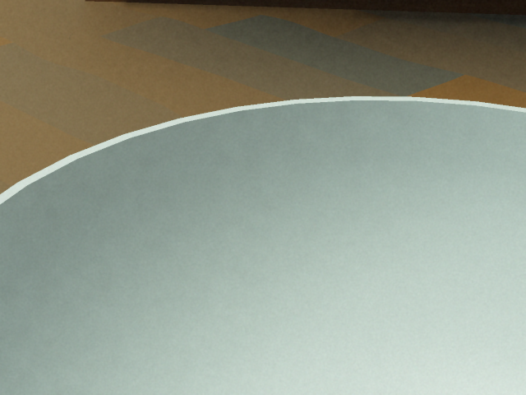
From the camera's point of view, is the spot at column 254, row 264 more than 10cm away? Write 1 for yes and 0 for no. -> 1
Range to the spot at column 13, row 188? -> 20.4cm
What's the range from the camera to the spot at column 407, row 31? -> 55.6cm
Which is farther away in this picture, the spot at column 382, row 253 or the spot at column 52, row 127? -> The spot at column 52, row 127
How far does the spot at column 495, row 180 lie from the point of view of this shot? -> 24.9cm
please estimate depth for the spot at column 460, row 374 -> 24.5cm
